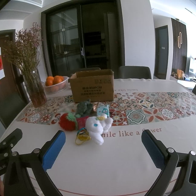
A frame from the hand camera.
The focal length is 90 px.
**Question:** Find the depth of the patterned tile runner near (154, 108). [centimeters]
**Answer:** Approximately 42.1cm.

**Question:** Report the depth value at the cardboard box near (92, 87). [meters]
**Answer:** Roughly 0.484m from the viewpoint.

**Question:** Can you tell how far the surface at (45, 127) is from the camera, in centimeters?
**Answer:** Approximately 37.8cm.

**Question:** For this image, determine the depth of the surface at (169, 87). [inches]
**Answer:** 25.1in, roughly.

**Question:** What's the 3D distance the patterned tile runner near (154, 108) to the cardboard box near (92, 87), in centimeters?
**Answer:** My estimate is 35.1cm.

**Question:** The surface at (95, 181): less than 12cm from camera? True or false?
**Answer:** false

